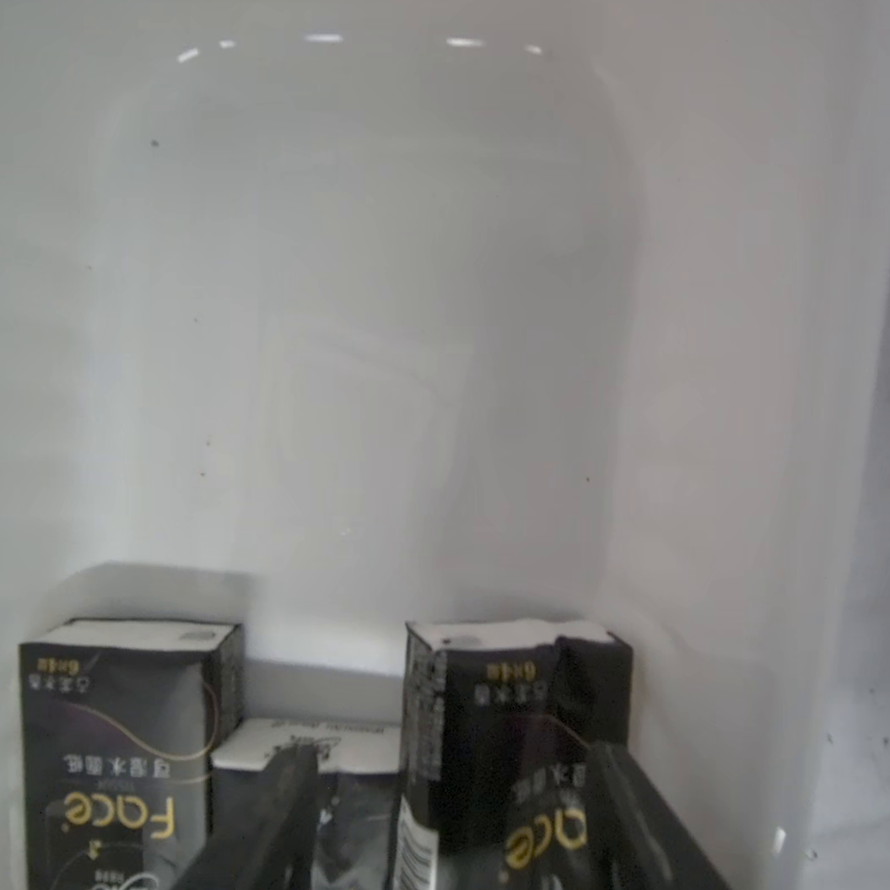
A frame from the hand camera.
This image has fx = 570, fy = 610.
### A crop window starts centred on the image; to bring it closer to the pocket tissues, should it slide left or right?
Left.

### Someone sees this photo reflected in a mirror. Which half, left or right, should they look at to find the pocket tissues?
Right.

